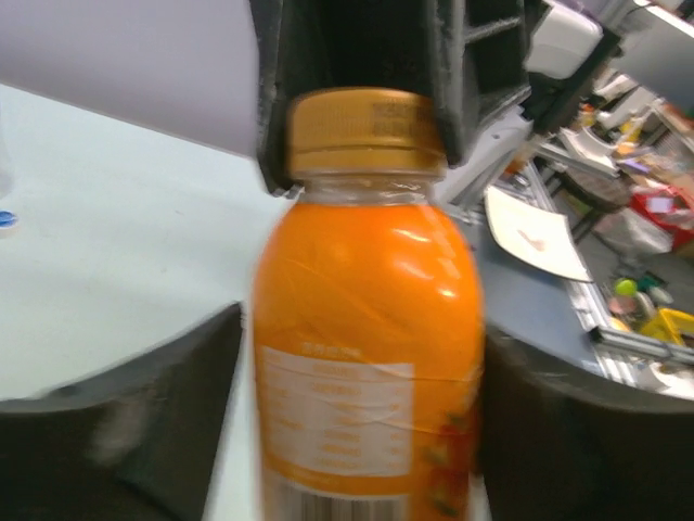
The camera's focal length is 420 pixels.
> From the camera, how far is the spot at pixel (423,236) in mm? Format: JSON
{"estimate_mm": 96}
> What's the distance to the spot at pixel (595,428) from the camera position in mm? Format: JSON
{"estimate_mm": 61}
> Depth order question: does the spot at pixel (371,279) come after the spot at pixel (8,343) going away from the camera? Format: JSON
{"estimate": false}
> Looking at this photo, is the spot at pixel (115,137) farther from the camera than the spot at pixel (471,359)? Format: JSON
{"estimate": true}
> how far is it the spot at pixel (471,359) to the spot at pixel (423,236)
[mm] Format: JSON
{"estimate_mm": 31}
